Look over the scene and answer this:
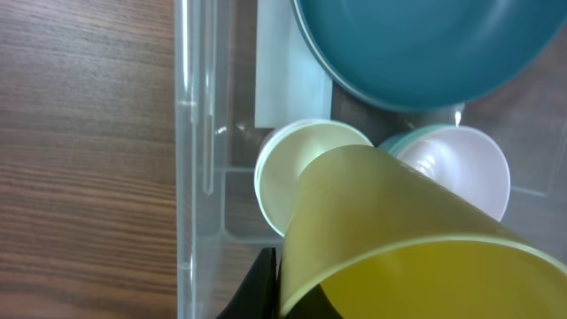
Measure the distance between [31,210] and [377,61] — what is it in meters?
0.330

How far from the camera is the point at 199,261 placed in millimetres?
286

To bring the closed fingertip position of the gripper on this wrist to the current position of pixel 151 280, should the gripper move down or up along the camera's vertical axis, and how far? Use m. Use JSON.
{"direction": "down", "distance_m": 0.086}

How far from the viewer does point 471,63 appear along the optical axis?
0.740 feet

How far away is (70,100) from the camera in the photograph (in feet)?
0.784

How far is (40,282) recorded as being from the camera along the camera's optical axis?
0.873ft

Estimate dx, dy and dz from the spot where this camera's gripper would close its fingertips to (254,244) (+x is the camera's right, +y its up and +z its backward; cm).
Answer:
(-2.9, -5.2, -19.6)

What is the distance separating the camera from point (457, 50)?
0.233m

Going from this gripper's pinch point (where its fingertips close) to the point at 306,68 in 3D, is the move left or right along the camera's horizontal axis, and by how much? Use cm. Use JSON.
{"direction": "right", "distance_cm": 2.2}

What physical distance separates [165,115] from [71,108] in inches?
2.99

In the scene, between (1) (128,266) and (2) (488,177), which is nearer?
(2) (488,177)

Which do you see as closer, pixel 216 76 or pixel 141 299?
pixel 216 76

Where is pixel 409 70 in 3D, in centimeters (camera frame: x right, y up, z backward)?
(10.5, 7.4, -23.8)

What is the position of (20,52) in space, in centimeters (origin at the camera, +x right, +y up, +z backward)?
(-20.9, 8.5, -22.7)

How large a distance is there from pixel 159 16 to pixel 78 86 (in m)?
0.089

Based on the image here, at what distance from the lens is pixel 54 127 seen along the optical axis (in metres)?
0.241

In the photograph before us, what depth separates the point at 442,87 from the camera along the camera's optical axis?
0.224 m

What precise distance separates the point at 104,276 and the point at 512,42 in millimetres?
404

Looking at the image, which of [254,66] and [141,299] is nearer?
[254,66]

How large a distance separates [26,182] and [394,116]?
13.44 inches

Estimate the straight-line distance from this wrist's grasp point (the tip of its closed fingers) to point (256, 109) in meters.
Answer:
0.188

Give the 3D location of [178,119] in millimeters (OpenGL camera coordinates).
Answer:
(-94, 36, -255)

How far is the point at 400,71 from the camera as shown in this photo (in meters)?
0.239

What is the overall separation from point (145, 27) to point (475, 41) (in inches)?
10.58

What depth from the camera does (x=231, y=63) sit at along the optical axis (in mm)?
252
